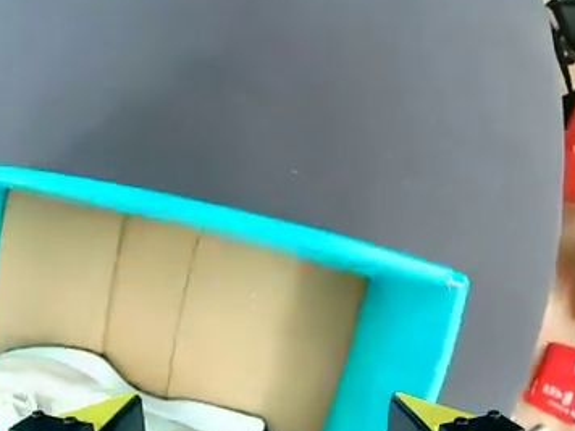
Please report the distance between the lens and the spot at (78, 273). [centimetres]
Roughly 25.8 cm from the viewpoint.

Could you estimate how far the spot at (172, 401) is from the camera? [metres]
The camera is 0.248 m from the spot at (172, 401).

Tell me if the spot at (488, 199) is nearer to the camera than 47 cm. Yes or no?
Yes.

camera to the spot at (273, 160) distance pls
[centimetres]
The depth is 28.9 cm.

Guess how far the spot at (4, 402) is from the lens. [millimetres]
Looks like 177 mm.

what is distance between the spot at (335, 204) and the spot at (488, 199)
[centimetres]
About 16.6 cm, straight-line.

